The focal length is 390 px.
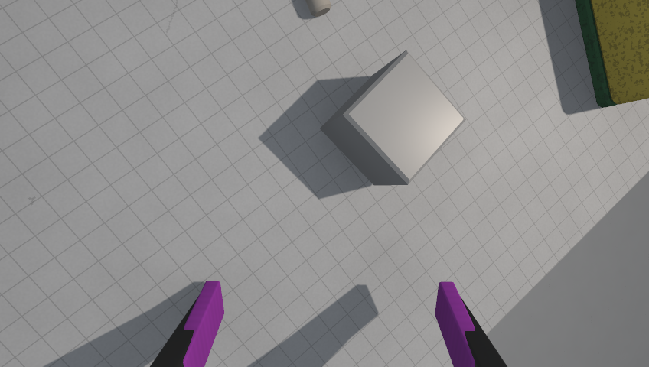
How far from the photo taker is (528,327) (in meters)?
1.08

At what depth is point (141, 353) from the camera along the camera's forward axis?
123 millimetres

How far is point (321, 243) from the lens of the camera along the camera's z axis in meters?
0.14

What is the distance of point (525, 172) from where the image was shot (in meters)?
0.16

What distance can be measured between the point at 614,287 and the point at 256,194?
140.2 centimetres

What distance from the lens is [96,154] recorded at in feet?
0.40

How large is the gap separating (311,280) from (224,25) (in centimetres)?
9.3

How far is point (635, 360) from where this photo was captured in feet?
3.88

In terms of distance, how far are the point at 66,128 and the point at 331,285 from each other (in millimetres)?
100

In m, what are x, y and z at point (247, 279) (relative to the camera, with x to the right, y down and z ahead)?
(-0.026, 0.033, 0.132)

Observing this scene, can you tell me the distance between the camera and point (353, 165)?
14.2 cm

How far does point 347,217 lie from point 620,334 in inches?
56.25

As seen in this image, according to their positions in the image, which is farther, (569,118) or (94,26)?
(569,118)

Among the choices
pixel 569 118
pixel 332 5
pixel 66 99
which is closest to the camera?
pixel 66 99

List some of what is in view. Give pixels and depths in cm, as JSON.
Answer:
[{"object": "cube", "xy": [394, 123], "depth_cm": 11.5}]

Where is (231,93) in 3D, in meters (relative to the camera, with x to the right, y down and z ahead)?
(-0.032, -0.031, 0.131)

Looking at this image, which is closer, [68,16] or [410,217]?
[68,16]

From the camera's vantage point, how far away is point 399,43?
14.8 cm
